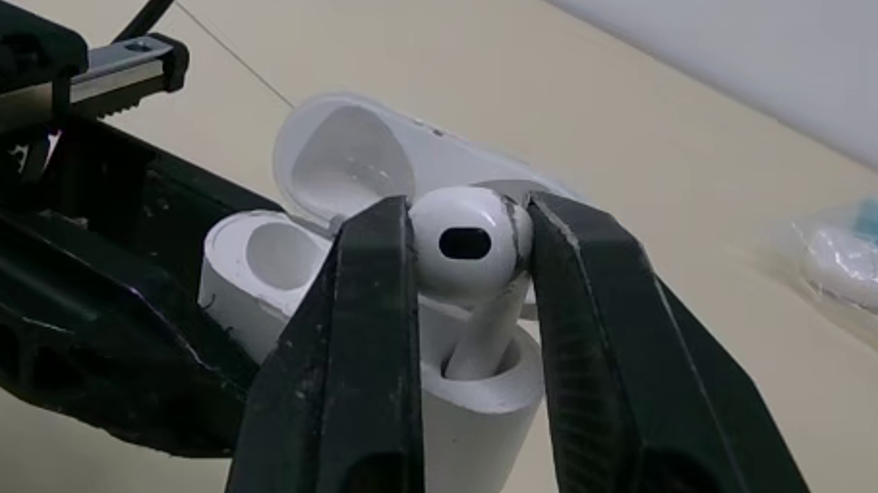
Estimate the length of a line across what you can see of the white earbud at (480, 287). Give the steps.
Physical size ≈ 2.5 cm
Endpoints: (467, 189), (492, 374)
Size in the image = √((492 - 467)² + (374 - 189)²) = 187 px
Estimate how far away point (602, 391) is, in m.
0.07
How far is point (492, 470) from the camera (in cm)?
10.4
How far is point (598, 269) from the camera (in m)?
0.07
